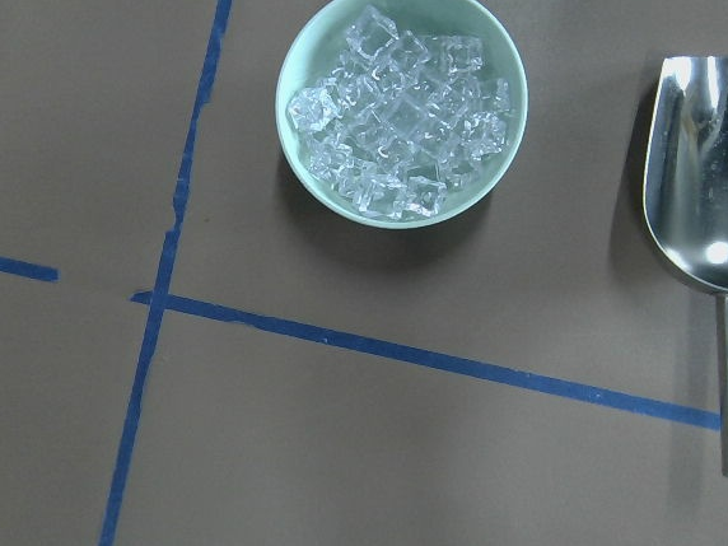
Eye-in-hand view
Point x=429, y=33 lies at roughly 13.3 in from the camera.
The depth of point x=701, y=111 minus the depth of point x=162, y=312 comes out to -2.1 in.
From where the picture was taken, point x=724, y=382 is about 12.1 in away.
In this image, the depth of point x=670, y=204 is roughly 12.9 in.
